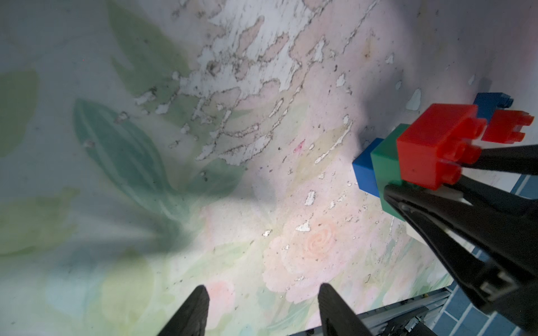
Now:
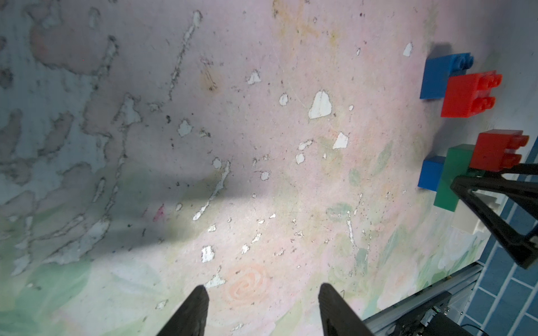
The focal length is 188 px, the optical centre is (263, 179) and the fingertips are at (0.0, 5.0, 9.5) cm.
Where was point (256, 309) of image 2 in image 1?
[316, 266]
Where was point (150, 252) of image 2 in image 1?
[280, 180]
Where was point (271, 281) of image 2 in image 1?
[334, 243]
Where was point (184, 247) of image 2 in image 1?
[300, 185]
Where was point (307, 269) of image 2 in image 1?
[357, 243]
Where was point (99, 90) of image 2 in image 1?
[310, 24]
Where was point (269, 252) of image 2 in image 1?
[343, 215]
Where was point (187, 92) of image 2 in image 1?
[353, 51]
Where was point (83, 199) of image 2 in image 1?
[264, 111]
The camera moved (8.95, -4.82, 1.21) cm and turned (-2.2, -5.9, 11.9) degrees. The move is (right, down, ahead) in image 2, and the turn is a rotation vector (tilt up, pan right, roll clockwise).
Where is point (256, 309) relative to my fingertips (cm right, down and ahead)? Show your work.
Match in image 1: (316, 266)
Lens distortion: small
With the camera's turn undone = (316, 266) rotated by (2.2, 5.9, -11.9) degrees = (353, 246)
Disparity in x = 353 - 256 = 97 px
Pixels from centre = 353 - 263 = 90 px
Depth = (focal length * move right - pixels from centre * move ahead) / disparity = (188 * 8.95 - 90 * 1.21) / 97 = (1682.6 - 108.9) / 97 = 1573.7 / 97 = 16.2 cm
Right of the camera ~ -0.6 cm
Down from the camera ~ 10.4 cm
From the fingertips = (right, down, depth) - fingertips = (-0.6, 10.4, 16.2) - (0.0, 5.0, 9.5) = (-0.6, 5.4, 6.7) cm
Would closing now pinch that exact spot? no
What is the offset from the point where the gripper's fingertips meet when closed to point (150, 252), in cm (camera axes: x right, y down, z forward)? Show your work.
Match in image 1: (280, 180)
Lens distortion: small
With the camera's turn undone = (280, 180) rotated by (2.2, 5.9, -11.9) degrees = (299, 167)
Disparity in x = 299 - 150 = 149 px
Pixels from centre = 299 - 263 = 36 px
Depth = (focal length * move right - pixels from centre * move ahead) / disparity = (188 * 8.95 - 36 * 1.21) / 149 = (1682.6 - 43.56) / 149 = 1639.04 / 149 = 11.0 cm
Right of the camera ~ -6.6 cm
Down from the camera ~ 4.0 cm
From the fingertips = (right, down, depth) - fingertips = (-6.6, 4.0, 11.0) - (0.0, 5.0, 9.5) = (-6.6, -1.0, 1.5) cm
Would closing now pinch that exact spot? no
